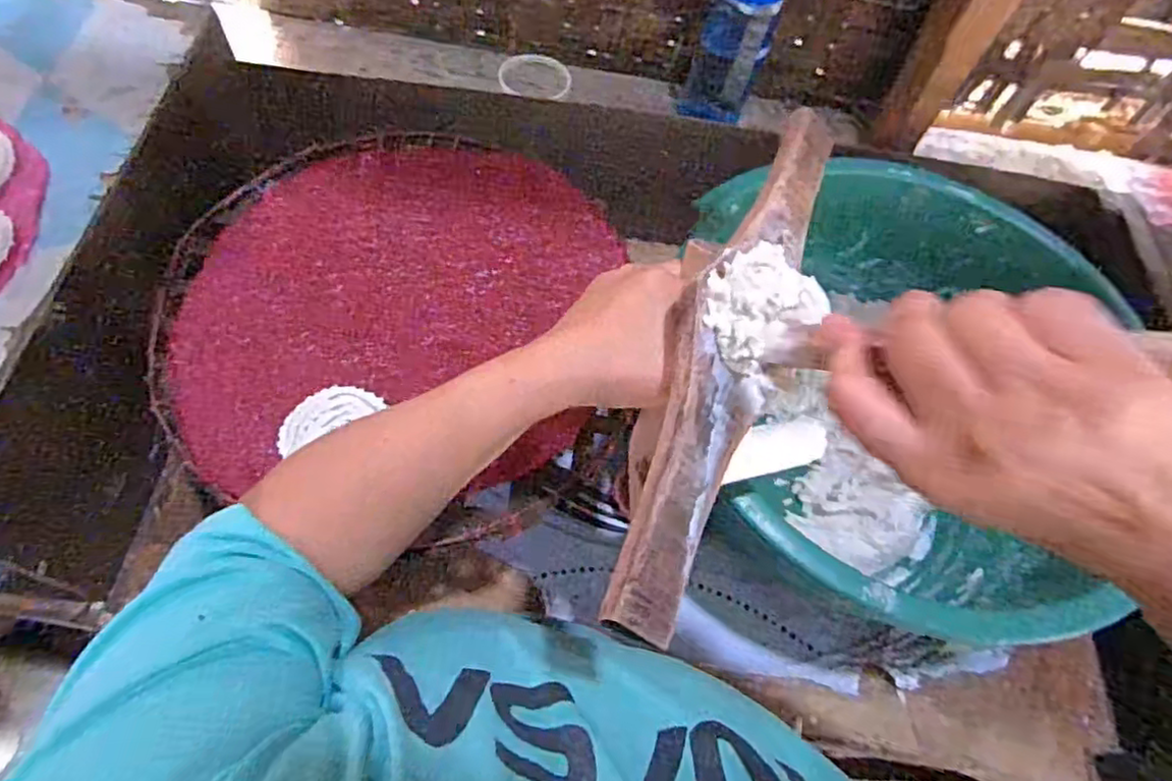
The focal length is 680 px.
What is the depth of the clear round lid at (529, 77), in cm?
84.9
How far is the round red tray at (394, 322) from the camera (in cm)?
55.2
